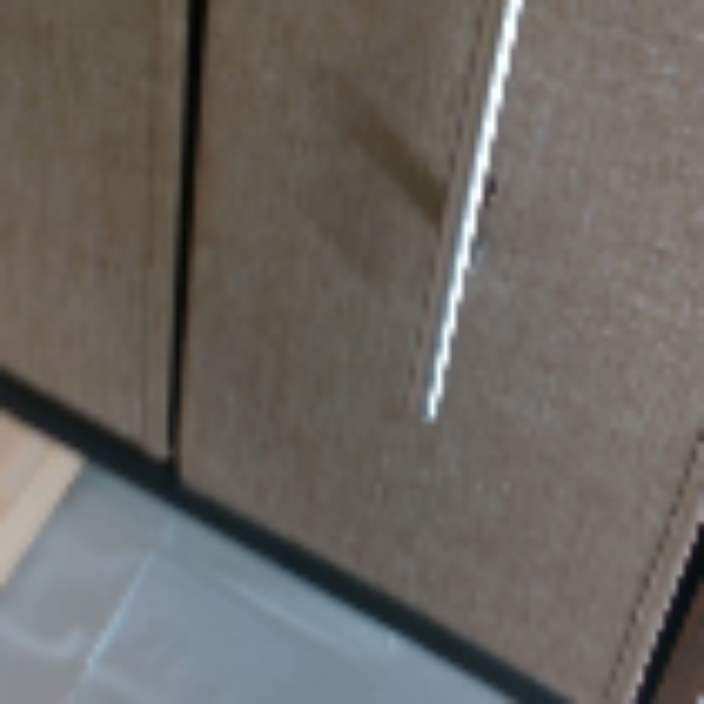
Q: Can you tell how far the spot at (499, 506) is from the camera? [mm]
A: 321
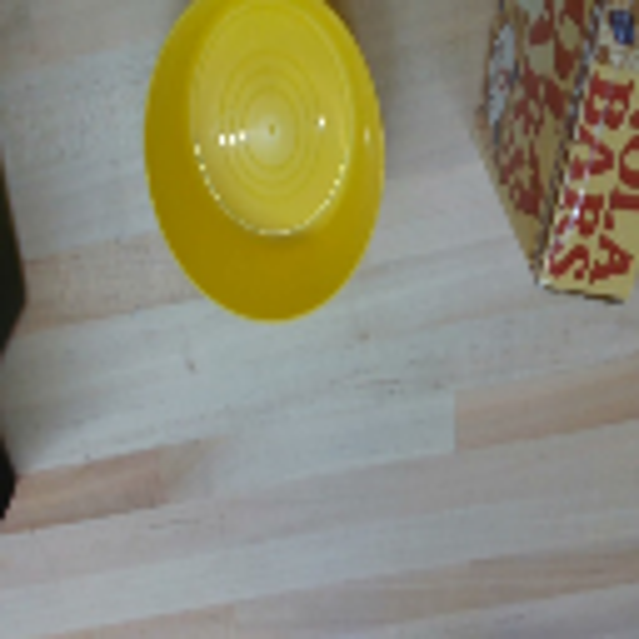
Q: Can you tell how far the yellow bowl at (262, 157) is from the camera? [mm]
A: 338
